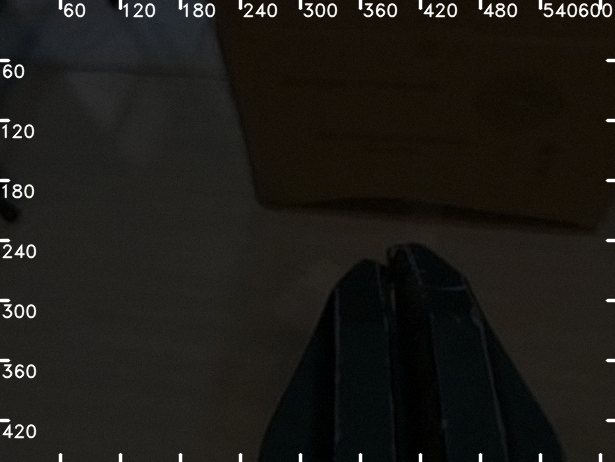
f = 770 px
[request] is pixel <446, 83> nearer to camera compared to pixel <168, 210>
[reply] Yes
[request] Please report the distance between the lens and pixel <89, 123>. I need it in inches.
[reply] 41.4 inches
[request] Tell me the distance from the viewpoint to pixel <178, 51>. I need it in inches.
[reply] 43.8 inches
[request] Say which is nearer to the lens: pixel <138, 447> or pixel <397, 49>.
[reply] Pixel <397, 49>
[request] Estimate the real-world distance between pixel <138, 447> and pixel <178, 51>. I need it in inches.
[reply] 22.1 inches
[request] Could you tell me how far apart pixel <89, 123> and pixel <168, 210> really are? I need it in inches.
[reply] 7.4 inches
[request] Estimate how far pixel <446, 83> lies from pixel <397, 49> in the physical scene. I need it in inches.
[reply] 2.5 inches
